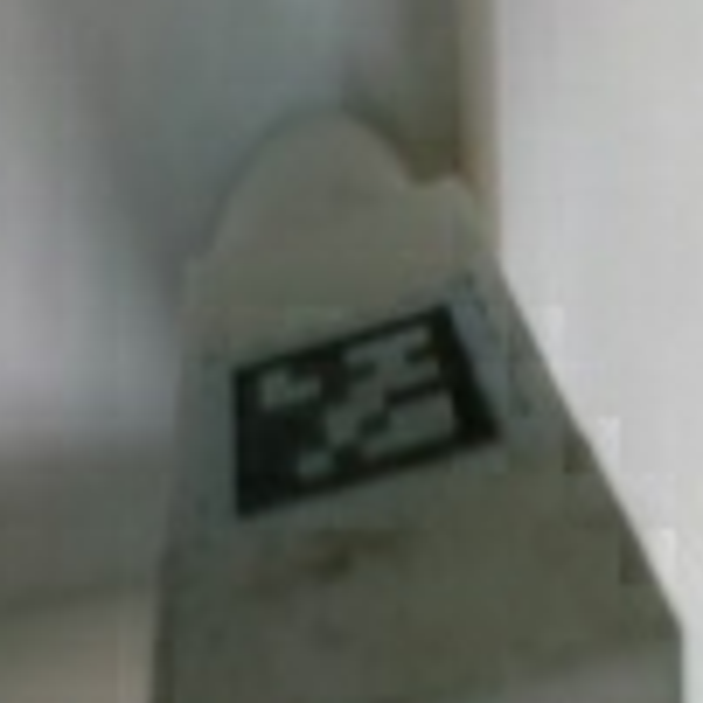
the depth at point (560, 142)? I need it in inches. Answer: Roughly 4.9 in
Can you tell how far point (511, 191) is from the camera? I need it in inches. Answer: Roughly 4.9 in
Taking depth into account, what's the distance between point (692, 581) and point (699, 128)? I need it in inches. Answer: Roughly 1.2 in
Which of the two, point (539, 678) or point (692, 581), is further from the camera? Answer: Point (692, 581)
